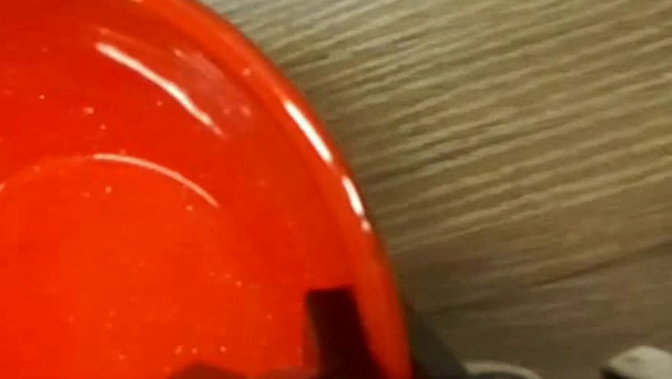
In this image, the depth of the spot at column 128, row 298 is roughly 217 mm.
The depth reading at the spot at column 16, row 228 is 222 mm.
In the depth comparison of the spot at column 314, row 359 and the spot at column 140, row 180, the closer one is the spot at column 314, row 359.
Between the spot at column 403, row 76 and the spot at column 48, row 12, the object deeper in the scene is the spot at column 403, row 76.
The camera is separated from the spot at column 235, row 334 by 211 mm.
